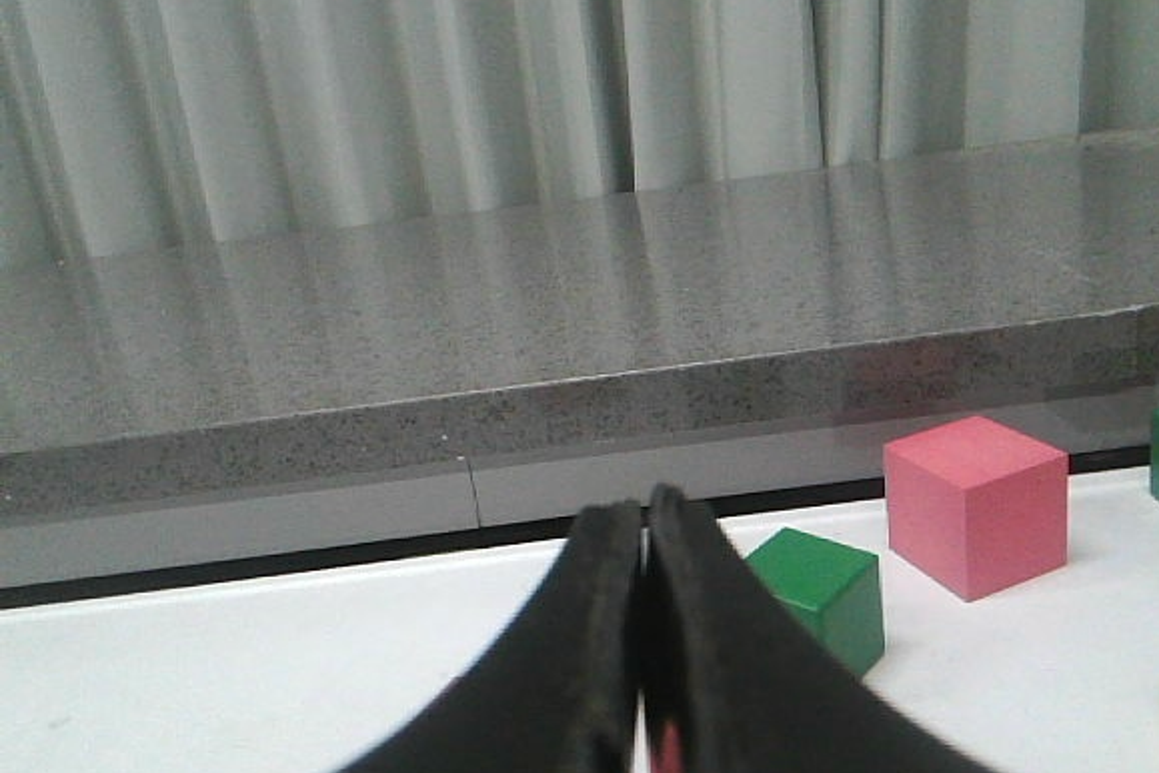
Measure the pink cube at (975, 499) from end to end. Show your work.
Physical size ≈ 9.2 cm
Edges: (975, 417), (975, 597)
Size in the image = 597 − 417 = 180 px
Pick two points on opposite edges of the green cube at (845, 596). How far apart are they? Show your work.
Physical size ≈ 6.2 cm
Edges: (780, 531), (884, 635)
Size in the image = √((884 − 780)² + (635 − 531)²) = 147 px
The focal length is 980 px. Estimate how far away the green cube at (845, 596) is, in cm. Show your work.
Depth = focal length × physical size / size in the image = 980 × 6.2 / 147 = 41.3 cm
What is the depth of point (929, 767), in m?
0.066
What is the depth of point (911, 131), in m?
1.152
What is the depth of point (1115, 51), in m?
1.175
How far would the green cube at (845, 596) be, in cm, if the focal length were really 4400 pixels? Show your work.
Depth = focal length × physical size / size in the image = 4400 × 6.2 / 147 = 185.6 cm
